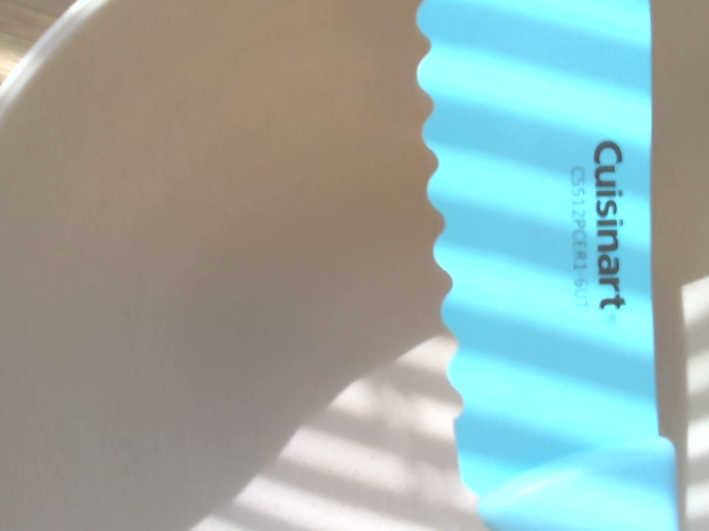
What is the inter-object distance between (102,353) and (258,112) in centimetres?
6.7

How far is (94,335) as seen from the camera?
186mm

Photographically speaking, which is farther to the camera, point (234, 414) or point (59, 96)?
point (234, 414)

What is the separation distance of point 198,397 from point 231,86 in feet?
0.262

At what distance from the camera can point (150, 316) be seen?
19.8cm

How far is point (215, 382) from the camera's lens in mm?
211

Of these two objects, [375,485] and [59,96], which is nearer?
[59,96]

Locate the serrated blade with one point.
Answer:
[545, 194]

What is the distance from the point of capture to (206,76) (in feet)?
0.573

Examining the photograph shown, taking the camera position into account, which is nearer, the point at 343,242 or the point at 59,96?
the point at 59,96

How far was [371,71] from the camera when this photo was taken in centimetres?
19.1

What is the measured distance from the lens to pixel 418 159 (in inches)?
8.41

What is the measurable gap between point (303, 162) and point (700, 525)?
0.131 metres

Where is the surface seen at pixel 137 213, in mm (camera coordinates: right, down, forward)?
(-50, -12, 187)

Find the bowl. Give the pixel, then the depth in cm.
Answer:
[187,260], 20.2 cm

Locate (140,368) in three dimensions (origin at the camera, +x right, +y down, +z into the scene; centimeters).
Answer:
(-5.2, 2.5, 19.7)

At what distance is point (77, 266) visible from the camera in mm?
178

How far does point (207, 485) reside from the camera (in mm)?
207

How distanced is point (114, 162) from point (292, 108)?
0.045 metres
